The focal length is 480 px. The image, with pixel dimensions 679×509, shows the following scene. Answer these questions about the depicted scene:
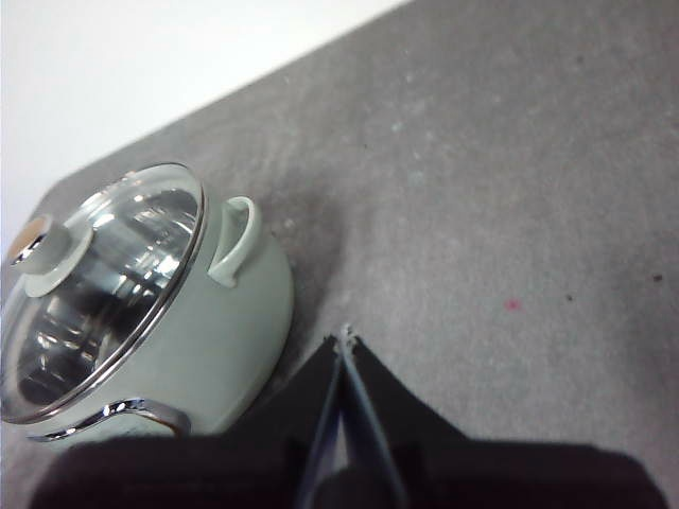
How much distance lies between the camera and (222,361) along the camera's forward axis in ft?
1.174

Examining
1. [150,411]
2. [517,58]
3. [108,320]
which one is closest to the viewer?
[150,411]

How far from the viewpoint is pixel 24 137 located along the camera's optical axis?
958 mm

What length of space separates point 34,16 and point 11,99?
0.206 m

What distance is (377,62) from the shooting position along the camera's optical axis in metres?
0.634

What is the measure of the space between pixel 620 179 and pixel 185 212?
36.1 centimetres

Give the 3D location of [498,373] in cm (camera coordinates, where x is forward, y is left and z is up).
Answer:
(32.2, -10.1, -8.1)

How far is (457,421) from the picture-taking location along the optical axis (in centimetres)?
31.7

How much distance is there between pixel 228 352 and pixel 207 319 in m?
0.033

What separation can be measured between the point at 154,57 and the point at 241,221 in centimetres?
56.3

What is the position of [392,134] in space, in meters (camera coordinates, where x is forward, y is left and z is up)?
(0.530, -0.049, 0.132)

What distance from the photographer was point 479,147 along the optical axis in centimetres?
44.8

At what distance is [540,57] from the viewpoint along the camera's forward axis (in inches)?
18.70

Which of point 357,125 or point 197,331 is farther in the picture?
point 357,125

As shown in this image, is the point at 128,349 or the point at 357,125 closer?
the point at 128,349

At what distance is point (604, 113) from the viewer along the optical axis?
39.6 centimetres

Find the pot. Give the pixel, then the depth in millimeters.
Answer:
[203, 339], 344 millimeters

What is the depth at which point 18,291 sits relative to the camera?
0.411m
